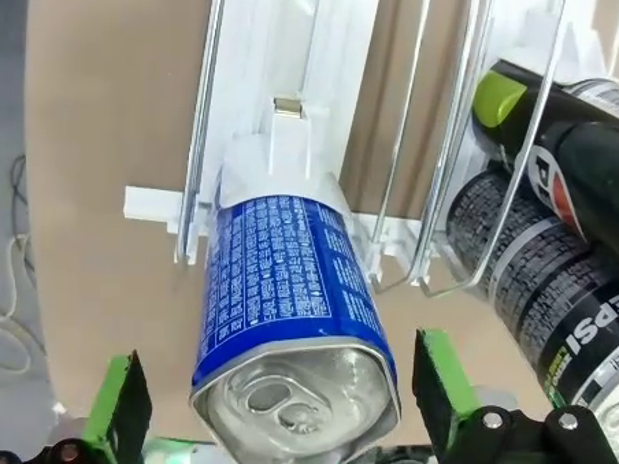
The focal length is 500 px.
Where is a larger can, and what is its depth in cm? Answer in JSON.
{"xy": [293, 381], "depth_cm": 10.7}
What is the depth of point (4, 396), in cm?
150.1
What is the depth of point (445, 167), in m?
0.23
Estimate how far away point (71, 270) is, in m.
0.26
